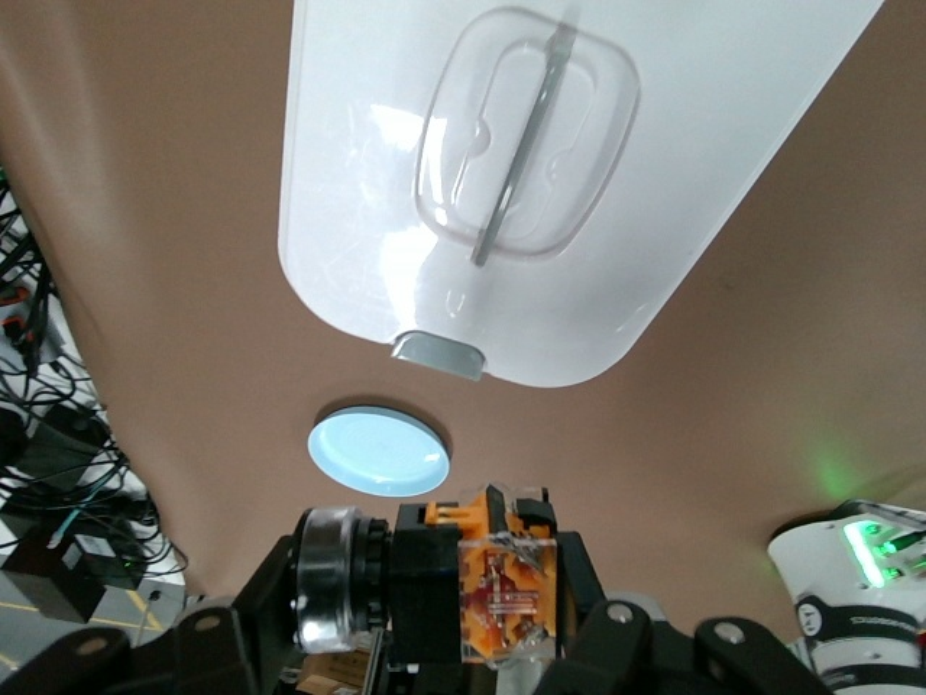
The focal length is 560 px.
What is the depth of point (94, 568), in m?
1.023
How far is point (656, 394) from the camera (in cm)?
60.7
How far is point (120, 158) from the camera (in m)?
0.482
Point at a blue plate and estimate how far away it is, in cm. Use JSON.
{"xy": [381, 452], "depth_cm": 73.2}
